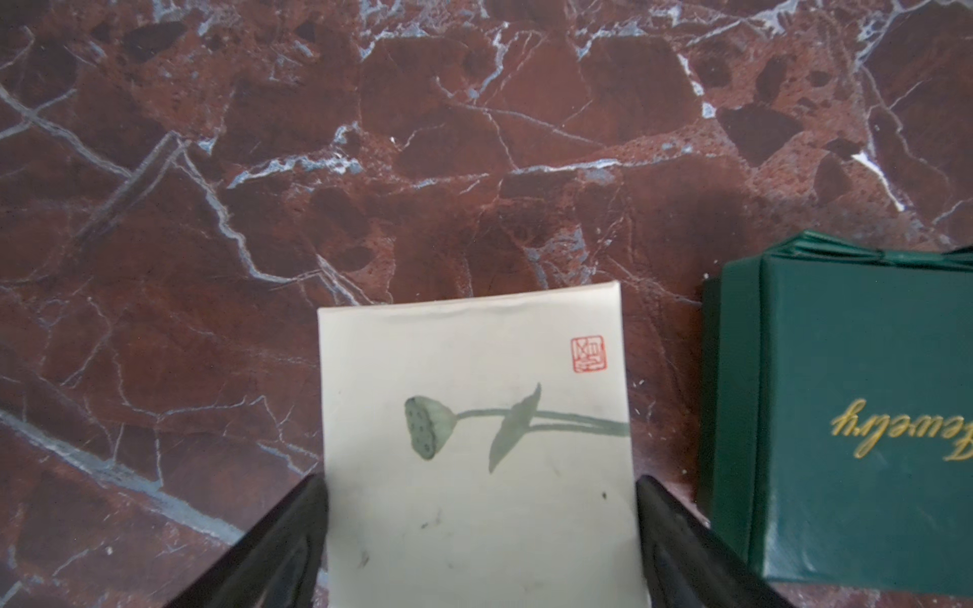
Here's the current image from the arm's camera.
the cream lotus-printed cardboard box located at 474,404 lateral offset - 0.1 in to the left
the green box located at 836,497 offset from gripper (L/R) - 3.8 in to the right
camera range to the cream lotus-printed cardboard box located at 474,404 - 3.6 in
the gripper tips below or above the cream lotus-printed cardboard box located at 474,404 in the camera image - below
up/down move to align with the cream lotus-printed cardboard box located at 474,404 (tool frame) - 1.0 in up
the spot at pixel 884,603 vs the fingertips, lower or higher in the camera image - lower
